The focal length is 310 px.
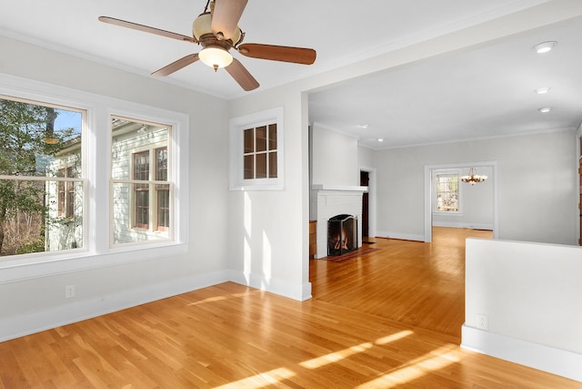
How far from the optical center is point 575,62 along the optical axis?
3428 mm

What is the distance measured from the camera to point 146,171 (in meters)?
3.91

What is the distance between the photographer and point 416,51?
2.89 metres

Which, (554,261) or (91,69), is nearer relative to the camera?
(554,261)

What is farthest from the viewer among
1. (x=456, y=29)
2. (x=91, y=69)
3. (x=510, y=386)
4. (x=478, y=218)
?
(x=478, y=218)

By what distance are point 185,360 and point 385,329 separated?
183 cm

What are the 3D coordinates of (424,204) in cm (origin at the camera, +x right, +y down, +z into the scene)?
(373, 28, 858)

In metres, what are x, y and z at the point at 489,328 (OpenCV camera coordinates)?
(1.63, 1.10, 2.52)

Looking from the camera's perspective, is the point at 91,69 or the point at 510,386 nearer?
the point at 510,386

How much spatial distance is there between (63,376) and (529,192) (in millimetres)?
8785

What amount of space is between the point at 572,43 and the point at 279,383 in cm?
408

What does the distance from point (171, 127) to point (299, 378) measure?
3.37 m

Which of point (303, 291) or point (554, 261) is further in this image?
point (303, 291)

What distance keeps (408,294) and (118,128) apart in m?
4.16

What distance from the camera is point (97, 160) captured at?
11.0 feet

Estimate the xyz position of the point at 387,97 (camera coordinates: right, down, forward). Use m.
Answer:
(1.47, -1.46, 4.65)

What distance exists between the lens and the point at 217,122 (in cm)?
456

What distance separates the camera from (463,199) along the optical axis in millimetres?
12266

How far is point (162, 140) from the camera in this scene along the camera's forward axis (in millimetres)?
4070

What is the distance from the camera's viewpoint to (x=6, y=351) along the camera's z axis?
2.54 metres

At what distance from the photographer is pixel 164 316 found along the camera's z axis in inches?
129

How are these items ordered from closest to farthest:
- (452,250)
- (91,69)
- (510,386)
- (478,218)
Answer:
1. (510,386)
2. (91,69)
3. (452,250)
4. (478,218)

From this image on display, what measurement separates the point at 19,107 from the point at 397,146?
8.32 metres
